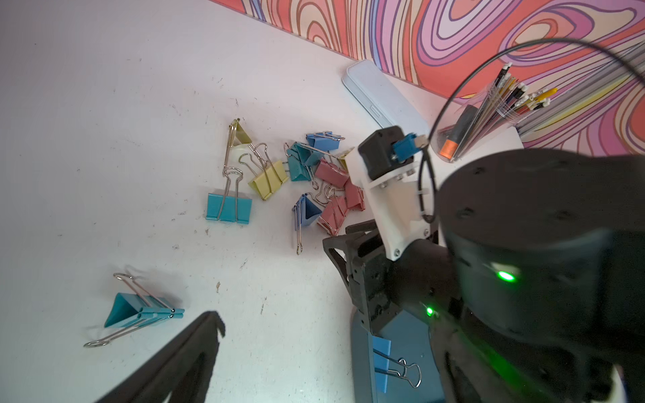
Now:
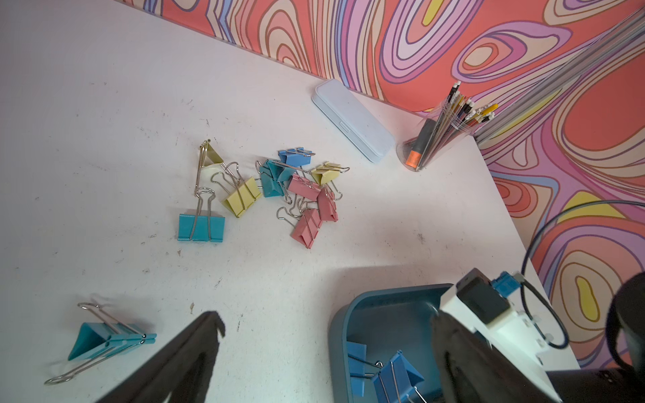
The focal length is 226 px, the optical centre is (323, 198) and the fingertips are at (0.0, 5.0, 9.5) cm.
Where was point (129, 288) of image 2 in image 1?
[160, 262]
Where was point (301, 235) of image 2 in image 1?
[327, 223]
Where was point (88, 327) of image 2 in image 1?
[122, 298]
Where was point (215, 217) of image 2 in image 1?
[242, 198]
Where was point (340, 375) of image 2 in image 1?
[364, 370]
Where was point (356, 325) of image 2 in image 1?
[380, 320]
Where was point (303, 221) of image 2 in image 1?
[329, 208]
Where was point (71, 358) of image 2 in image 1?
[107, 326]
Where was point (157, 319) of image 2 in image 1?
[185, 295]
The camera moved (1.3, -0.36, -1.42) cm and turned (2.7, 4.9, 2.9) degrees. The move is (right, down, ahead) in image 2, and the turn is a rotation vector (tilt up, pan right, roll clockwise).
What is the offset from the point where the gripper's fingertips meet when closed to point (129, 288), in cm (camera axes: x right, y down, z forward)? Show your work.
Match in image 1: (160, 262)
Lens distortion: small
Corrected for the turn = (160, 262) rotated by (-2.7, -4.9, -2.9) degrees = (130, 288)
Shift in x = 130 - 129 = 1 px, too small to triangulate
Depth by eye: about 24.2 cm
Right of the camera: about -20.8 cm
Down from the camera: about 9.1 cm
Offset = (right, down, depth) - fingertips = (-20.8, 9.1, 24.2) - (0.0, 5.0, 9.5) = (-20.8, 4.1, 14.7) cm
Between the fingers? no
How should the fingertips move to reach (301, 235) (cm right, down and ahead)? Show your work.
Match in image 1: (327, 223)
Lens distortion: small
Corrected for the turn = (327, 223) rotated by (-2.7, -4.9, -2.9) degrees = (309, 234)
Shift in x = 309 - 301 = 8 px, too small to triangulate
Depth by eye: about 33.2 cm
Right of the camera: about -3.2 cm
Down from the camera: about 5.2 cm
Offset = (right, down, depth) - fingertips = (-3.2, 5.2, 33.2) - (0.0, 5.0, 9.5) = (-3.2, 0.2, 23.7) cm
Between the fingers? no
